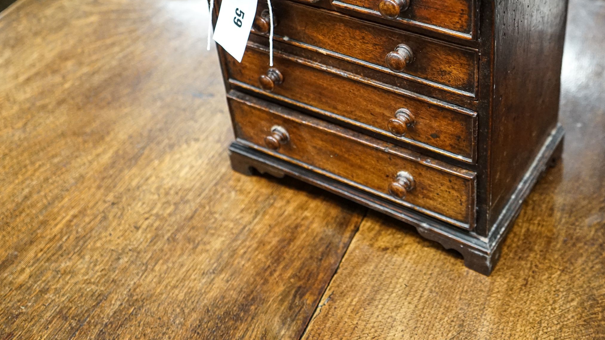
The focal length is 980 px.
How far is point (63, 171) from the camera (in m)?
0.796
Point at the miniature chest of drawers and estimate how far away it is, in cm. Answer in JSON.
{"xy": [398, 32], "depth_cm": 63.7}
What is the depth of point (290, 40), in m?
0.695
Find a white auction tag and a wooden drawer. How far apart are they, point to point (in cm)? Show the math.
White auction tag: at (236, 15), depth ≈ 68.0 cm
Wooden drawer: at (360, 102), depth ≈ 69.0 cm
Offset across the image ≈ 10.5 cm
Depth offset = 69.0 - 68.0 = 1.0 cm
Straight-line distance = sqrt(offset across the image^2 + depth offset^2) = sqrt(10.5^2 + 1.0^2) = 10.5 cm
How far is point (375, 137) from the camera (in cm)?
70.2
